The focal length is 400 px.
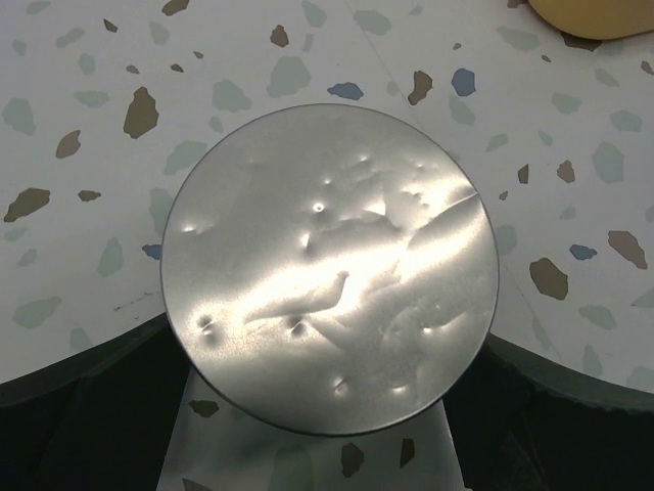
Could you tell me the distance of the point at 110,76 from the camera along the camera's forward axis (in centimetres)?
17.7

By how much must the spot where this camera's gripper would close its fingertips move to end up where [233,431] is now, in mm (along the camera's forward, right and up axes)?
(-6, -28, -41)

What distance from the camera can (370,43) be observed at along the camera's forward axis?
0.191 metres

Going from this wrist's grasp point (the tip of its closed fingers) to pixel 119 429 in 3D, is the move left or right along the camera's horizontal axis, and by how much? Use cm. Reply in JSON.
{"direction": "left", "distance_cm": 4.3}

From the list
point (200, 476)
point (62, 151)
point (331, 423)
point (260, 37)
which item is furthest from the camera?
point (260, 37)

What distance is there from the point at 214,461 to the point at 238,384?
0.077 m

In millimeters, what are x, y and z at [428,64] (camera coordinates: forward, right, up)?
(190, 46, 88)

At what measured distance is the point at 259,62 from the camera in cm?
18.4

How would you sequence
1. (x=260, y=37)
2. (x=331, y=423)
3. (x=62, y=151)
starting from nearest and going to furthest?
(x=331, y=423)
(x=62, y=151)
(x=260, y=37)

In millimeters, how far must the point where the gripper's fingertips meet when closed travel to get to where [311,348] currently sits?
63

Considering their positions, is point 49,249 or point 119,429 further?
point 49,249

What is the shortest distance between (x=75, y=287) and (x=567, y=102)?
232 mm

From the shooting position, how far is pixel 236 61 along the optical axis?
0.183 metres

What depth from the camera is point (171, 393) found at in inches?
4.87

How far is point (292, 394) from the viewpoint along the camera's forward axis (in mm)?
83

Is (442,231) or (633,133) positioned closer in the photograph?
(442,231)

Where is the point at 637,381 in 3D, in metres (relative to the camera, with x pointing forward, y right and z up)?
(0.157, 0.121, -0.053)

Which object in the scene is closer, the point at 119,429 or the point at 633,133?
the point at 119,429

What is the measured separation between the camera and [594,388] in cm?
7.4

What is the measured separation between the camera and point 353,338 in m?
0.086

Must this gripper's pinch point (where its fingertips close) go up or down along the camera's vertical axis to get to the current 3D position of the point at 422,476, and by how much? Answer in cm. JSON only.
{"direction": "down", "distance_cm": 5.8}

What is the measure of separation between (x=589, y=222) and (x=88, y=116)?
22.4cm

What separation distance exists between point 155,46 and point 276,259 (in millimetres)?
150

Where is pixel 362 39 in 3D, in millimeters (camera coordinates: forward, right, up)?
(191, 14, 101)

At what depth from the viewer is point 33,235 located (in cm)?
15.6

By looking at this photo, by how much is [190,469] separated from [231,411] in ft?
0.076
